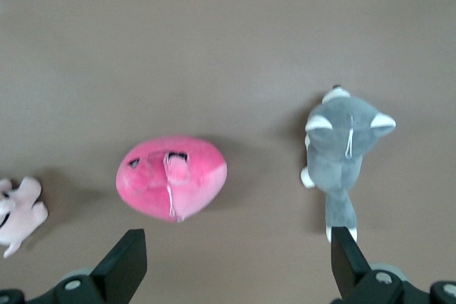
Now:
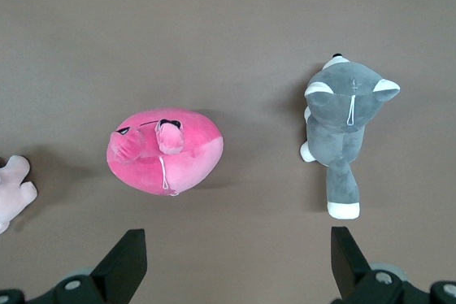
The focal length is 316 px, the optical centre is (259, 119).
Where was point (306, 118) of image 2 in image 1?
[307, 145]
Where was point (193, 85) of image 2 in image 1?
[199, 112]
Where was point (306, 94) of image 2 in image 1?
[307, 129]
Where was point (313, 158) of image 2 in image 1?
[313, 183]
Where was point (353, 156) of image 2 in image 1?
[351, 184]
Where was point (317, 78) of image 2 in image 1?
[317, 112]
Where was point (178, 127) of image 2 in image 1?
[185, 159]
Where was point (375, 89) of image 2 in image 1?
[372, 125]
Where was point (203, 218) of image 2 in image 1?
[207, 239]
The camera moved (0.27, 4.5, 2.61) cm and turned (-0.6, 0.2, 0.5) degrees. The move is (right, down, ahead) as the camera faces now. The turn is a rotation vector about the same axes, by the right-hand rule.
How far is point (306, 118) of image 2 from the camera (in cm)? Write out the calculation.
Same point in image 1: (307, 145)
Lens distortion: small
Without the rotation = (307, 145) rotated by (0.6, -0.2, -0.5) degrees = (306, 141)
Parallax in y = 141 - 118 = 23 px
Pixels from centre = 141 - 119 = 22 px
Depth = (focal length × move down - pixels from centre × move ahead) / parallax = (316 × 4.5 - 22 × 2.61) / 23 = (1422 - 57.42) / 23 = 1364.58 / 23 = 59.3 cm
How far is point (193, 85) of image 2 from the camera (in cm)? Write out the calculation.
Same point in image 1: (199, 112)
Lens distortion: small
Without the rotation = (199, 112) rotated by (0.6, -0.2, -0.5) degrees = (198, 109)
Parallax in y = 109 - 85 = 24 px
Pixels from centre = 109 - 119 = -10 px
Depth = (focal length × move down - pixels from centre × move ahead) / parallax = (316 × 4.5 - (-10) × 2.61) / 24 = (1422 - (-26.1)) / 24 = 1448.1 / 24 = 60.3 cm
